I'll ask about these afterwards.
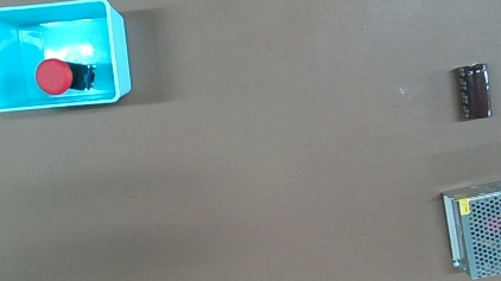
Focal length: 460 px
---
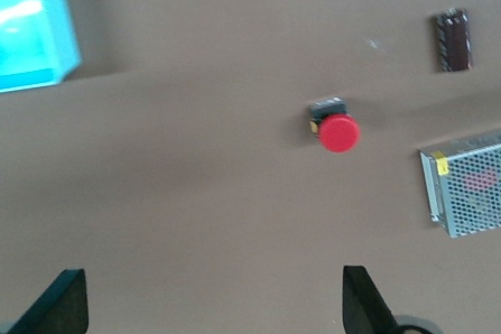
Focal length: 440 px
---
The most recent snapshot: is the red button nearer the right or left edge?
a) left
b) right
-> b
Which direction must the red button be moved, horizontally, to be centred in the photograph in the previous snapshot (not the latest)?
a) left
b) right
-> b
